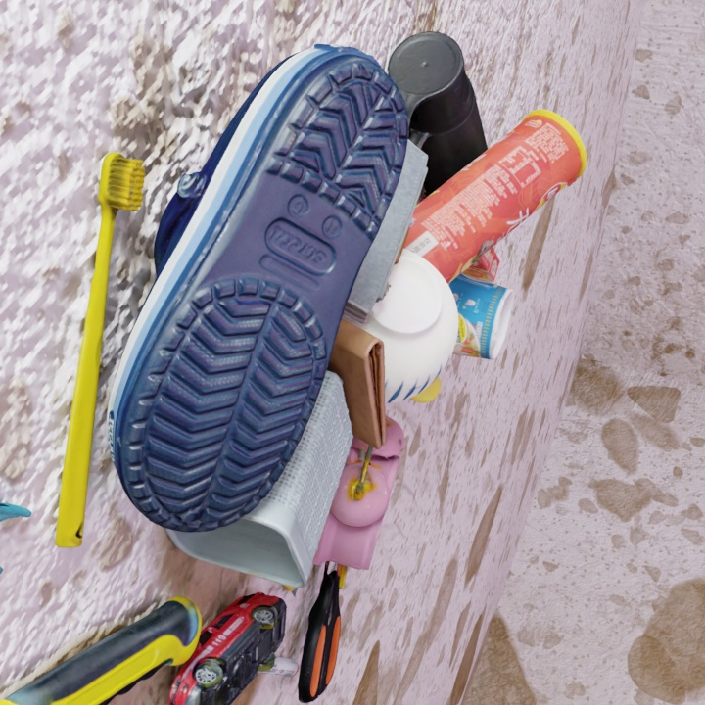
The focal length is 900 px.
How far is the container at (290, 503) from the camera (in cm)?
55.1
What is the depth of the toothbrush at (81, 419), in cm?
42.0
